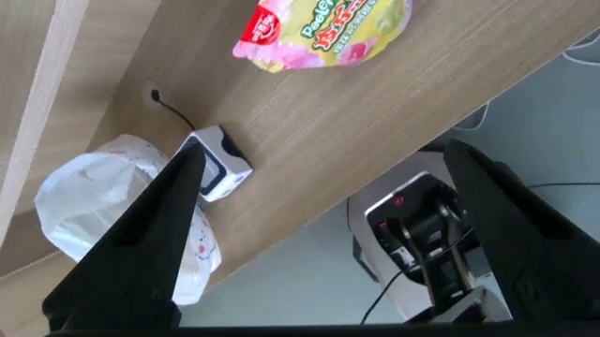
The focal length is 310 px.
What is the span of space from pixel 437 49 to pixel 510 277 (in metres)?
0.37

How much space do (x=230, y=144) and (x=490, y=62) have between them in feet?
1.35

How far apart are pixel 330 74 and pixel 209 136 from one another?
23.3cm

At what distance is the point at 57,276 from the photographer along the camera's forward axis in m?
0.83

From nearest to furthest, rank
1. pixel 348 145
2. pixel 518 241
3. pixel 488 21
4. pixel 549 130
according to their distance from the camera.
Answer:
pixel 518 241 < pixel 488 21 < pixel 348 145 < pixel 549 130

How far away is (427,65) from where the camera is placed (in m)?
0.40

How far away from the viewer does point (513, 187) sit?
0.09 meters

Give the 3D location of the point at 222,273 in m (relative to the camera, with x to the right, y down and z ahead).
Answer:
(-0.165, 0.231, 0.666)

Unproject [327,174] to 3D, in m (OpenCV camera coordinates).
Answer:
(0.046, 0.012, 0.499)

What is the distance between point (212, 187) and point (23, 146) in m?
0.25

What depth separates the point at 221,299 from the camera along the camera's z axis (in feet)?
5.93

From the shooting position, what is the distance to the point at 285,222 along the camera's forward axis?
559 mm

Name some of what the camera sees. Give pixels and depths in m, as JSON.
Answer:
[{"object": "pouch", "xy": [322, 34], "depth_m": 0.304}]

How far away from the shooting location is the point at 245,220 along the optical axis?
600 mm

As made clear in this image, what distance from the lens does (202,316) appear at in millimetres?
1936

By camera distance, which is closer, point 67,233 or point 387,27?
point 387,27

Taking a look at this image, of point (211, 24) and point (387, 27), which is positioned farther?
point (211, 24)

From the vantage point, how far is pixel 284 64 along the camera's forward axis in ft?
1.03
